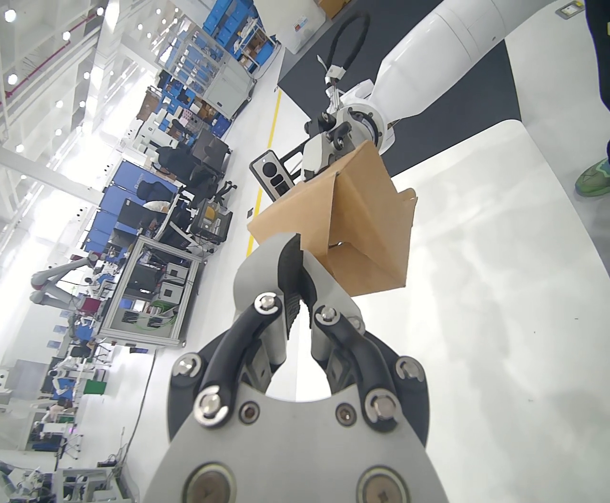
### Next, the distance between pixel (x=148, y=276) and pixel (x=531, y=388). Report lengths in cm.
The estimated distance from pixel (x=531, y=388) to pixel (x=148, y=276) is 382.7 cm.

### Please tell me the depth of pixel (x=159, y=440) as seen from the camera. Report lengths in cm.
Pixel (x=159, y=440) appears at a camera distance of 236.9 cm.

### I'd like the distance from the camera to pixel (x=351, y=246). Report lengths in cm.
Pixel (x=351, y=246) appears at a camera distance of 14.8 cm.

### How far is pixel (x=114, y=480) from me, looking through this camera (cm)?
The depth of pixel (x=114, y=480) is 257.3 cm.

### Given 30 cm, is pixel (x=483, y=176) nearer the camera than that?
nope

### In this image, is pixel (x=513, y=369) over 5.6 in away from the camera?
yep

